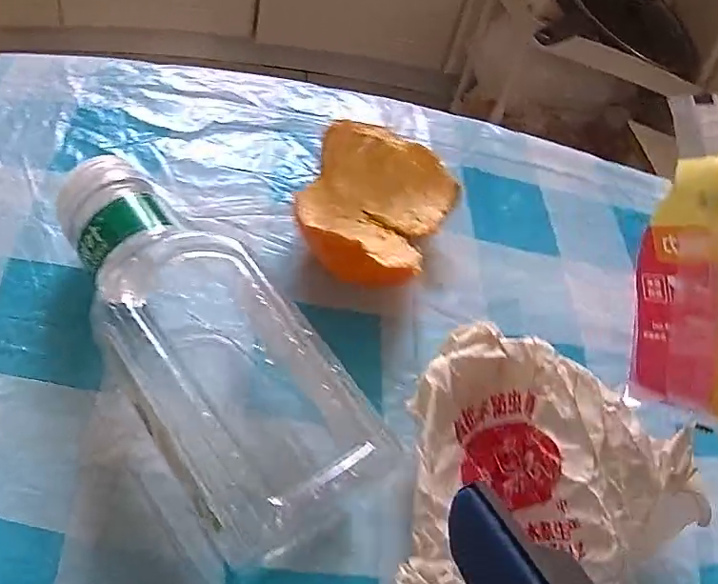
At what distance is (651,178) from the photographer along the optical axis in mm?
378

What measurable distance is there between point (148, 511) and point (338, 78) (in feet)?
3.35

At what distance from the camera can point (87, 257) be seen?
191mm

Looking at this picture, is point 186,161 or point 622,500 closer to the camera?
point 622,500

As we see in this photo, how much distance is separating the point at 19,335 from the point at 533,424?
0.19 meters

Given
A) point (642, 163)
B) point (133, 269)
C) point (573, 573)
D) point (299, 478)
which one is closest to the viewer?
point (573, 573)

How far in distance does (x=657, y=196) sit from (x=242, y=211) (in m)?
0.28

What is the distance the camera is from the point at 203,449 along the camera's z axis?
0.477 ft

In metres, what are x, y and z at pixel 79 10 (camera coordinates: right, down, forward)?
(-0.476, -0.528, 0.895)

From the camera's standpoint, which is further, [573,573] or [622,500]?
[622,500]

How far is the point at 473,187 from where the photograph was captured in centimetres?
31.1

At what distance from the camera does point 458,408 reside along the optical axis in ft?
0.64

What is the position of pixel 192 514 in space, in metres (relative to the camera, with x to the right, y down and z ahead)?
(-0.050, 0.071, 0.171)

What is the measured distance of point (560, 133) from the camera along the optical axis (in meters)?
0.93

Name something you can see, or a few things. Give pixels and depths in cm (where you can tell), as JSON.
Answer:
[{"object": "orange peel", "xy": [372, 214], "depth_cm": 25.9}, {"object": "clear plastic bottle", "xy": [215, 362]}]

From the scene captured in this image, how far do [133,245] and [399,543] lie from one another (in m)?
0.13

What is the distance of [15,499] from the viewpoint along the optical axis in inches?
6.10

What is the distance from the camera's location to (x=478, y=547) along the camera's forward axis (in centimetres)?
9.9
